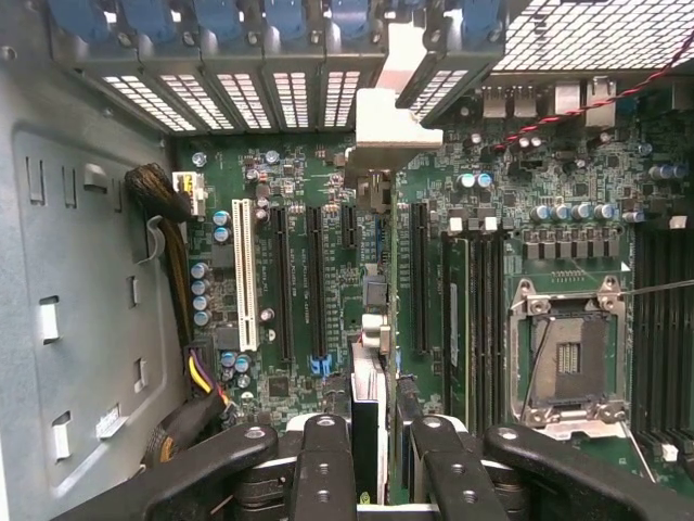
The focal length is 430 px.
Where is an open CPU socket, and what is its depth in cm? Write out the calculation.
Pixel: (569, 359)
Edge pixels: (566, 293), (568, 437)
Size in pixels = √((568 − 566)² + (437 − 293)²) = 144 px
Physical size ≈ 8.9 cm
Depth = focal length × physical size / size in pixels = 430 × 8.9 / 144 = 26.6 cm
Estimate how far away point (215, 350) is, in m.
0.250
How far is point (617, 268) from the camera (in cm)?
26.7
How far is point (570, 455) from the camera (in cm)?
9.3
